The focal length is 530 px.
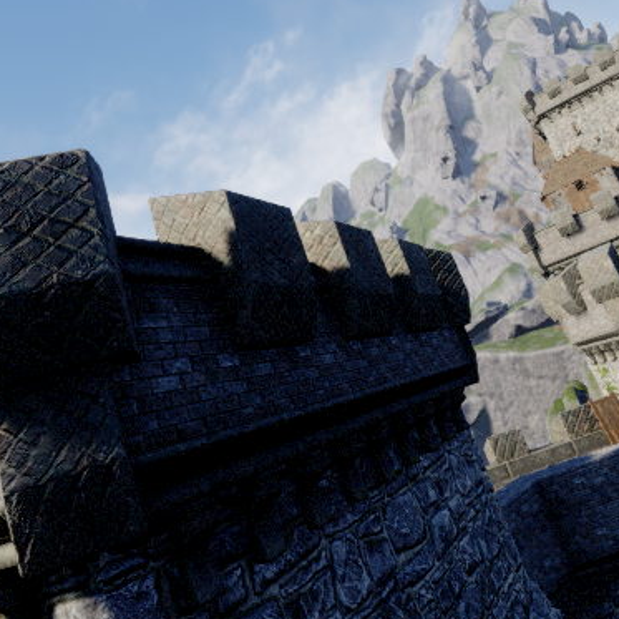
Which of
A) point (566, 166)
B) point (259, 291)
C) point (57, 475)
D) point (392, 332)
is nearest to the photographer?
point (57, 475)

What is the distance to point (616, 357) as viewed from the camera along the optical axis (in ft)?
80.9

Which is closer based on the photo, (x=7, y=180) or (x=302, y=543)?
(x=7, y=180)

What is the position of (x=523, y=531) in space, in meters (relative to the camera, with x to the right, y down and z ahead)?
(6.08, 6.23, 15.89)

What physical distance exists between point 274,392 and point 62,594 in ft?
8.88

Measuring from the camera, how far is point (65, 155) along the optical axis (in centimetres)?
440

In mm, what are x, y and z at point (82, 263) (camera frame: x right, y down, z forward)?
(-1815, -388, 4203)

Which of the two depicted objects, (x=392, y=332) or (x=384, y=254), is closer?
(x=392, y=332)

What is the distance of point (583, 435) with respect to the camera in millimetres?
21497

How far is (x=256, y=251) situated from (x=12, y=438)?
303 cm

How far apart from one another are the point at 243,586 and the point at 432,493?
499cm

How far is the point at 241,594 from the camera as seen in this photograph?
5.52m

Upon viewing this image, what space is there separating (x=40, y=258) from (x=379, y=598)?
6016 mm

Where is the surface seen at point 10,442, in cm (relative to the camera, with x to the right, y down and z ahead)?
(-226, 98, 412)

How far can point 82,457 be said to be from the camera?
13.7 ft

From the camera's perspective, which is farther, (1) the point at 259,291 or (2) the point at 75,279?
(1) the point at 259,291

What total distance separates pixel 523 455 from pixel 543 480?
4396 mm

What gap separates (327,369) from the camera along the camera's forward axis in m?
7.42

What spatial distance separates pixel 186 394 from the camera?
5171 mm

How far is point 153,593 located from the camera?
15.6ft

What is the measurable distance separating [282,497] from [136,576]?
2129mm

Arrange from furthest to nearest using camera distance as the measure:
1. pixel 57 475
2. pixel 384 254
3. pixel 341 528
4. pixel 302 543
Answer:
pixel 384 254 > pixel 341 528 > pixel 302 543 > pixel 57 475

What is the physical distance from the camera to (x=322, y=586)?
21.4 ft
